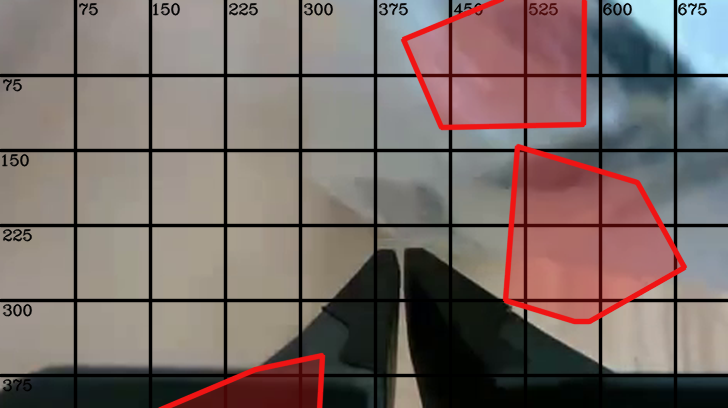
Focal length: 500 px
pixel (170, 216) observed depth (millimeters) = 154
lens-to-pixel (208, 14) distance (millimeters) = 184
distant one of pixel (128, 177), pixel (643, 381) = pixel (128, 177)
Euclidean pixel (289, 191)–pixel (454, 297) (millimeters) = 100
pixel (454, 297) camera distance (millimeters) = 79
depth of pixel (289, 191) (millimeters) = 169
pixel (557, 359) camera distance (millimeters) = 61
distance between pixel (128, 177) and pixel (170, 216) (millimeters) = 18
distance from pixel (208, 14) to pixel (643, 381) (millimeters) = 187
